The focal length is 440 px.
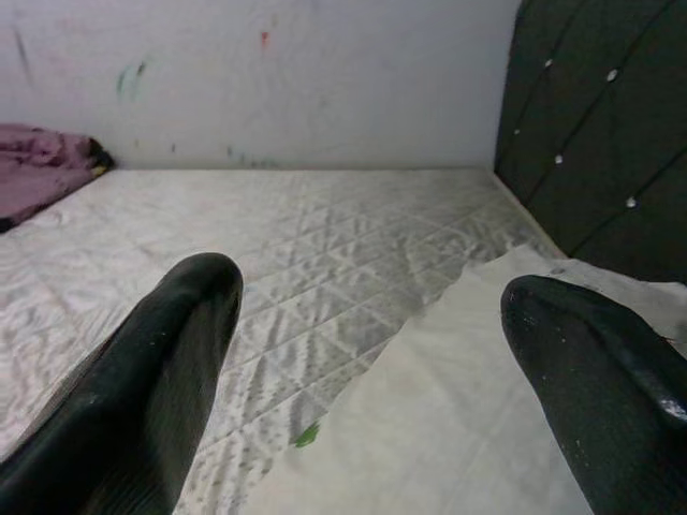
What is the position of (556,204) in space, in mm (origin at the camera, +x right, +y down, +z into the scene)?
(451, -112, 922)

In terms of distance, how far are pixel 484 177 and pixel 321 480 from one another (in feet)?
3.60

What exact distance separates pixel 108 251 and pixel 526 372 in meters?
1.01

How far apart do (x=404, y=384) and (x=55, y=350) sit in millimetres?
563

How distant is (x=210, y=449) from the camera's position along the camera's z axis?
0.52 metres

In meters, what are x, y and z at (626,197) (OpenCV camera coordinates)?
(0.450, -0.094, 0.690)

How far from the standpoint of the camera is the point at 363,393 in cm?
43.5

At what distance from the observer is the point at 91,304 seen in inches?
30.46

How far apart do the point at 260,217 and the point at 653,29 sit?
831mm

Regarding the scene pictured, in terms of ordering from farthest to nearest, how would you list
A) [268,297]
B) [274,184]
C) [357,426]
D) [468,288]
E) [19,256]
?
[274,184], [19,256], [268,297], [468,288], [357,426]

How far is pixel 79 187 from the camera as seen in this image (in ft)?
4.18

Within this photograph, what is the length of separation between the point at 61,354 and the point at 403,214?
0.76 metres

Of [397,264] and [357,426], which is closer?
[357,426]

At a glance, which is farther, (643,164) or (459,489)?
(643,164)

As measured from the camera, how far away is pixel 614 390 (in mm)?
67

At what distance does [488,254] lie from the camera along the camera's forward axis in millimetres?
905

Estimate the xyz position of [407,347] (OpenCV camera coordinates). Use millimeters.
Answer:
(68, 97, 472)

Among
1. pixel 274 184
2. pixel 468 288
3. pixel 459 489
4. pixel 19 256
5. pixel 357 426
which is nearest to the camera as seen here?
pixel 459 489

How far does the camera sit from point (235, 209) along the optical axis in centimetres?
112.5

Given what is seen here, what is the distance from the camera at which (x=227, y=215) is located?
109.2cm

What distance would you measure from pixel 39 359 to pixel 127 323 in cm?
73.2

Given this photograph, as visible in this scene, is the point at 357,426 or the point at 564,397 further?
the point at 357,426

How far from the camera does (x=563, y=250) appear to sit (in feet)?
2.92
